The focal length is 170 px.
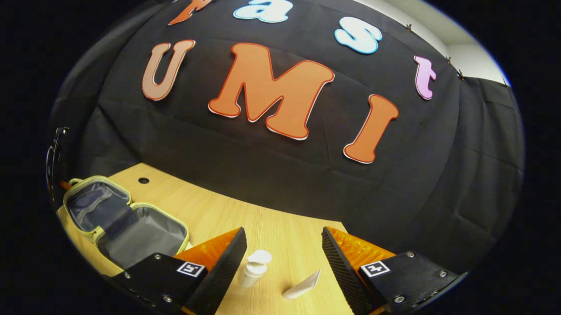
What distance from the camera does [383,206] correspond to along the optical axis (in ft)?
2.18

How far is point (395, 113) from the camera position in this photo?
0.50m

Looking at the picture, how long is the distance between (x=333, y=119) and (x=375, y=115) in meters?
0.17

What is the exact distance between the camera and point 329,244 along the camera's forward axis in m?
0.12

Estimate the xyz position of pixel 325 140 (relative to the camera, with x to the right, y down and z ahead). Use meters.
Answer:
(0.155, -0.067, 0.541)

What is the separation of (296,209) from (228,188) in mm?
309

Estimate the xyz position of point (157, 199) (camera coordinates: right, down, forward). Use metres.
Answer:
(-0.455, 0.175, 0.457)

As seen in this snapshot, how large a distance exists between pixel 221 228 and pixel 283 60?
0.65 metres

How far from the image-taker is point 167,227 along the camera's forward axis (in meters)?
0.34

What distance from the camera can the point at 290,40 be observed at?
16.13 inches

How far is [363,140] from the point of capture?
541 mm

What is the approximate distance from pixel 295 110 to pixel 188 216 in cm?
53.5

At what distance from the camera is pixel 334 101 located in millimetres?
488

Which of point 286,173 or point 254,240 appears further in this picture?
point 286,173

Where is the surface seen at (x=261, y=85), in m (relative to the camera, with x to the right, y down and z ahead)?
(-0.062, -0.257, 0.463)

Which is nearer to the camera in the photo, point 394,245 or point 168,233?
point 168,233

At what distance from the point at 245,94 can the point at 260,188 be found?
0.41m

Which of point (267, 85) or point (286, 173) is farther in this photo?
point (286, 173)

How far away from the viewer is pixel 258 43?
1.354ft

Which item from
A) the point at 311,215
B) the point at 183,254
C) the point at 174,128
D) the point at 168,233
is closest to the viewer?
the point at 183,254

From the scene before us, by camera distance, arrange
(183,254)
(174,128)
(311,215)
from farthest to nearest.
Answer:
(311,215)
(174,128)
(183,254)

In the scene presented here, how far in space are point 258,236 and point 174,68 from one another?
756mm

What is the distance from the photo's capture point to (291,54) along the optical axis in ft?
1.41
